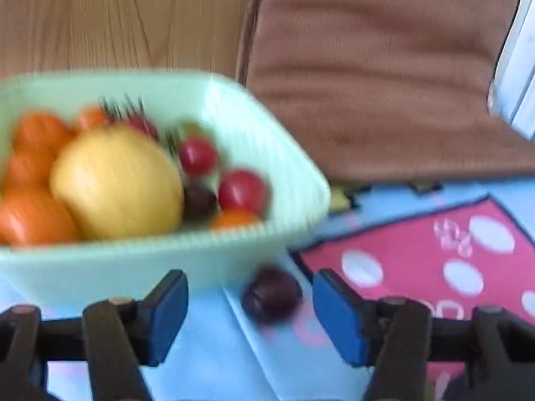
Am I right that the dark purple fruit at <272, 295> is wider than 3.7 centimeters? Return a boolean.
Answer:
false
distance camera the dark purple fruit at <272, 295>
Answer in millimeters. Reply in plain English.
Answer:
The dark purple fruit at <272, 295> lies at roughly 190 millimeters from the camera.
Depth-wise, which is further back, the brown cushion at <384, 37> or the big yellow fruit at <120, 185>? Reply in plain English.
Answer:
Comparing how far the brown cushion at <384, 37> and the big yellow fruit at <120, 185> are from the camera, the farther is the brown cushion.
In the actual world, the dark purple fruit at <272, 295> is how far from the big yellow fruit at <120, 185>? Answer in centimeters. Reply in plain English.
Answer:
The dark purple fruit at <272, 295> and the big yellow fruit at <120, 185> sit about 8.1 centimeters from each other.
